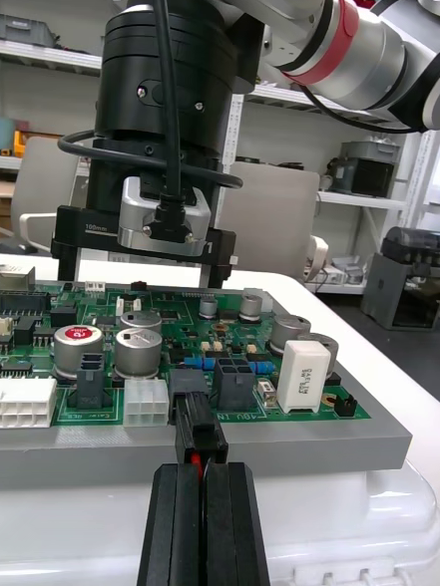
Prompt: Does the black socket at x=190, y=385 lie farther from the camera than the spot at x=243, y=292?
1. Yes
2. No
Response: 2

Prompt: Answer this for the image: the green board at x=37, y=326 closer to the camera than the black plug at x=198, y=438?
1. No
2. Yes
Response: 1

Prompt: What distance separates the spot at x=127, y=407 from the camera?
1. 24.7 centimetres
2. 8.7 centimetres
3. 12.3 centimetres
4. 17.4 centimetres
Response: 3

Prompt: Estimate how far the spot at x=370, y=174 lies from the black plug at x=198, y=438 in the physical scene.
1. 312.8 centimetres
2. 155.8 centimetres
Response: 1

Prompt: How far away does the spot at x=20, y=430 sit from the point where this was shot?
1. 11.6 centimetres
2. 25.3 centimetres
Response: 1

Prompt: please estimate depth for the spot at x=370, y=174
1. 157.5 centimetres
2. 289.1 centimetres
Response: 2

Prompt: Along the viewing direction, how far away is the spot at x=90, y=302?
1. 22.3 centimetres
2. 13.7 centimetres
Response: 1

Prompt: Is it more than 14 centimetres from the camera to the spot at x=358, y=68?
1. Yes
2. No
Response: 1

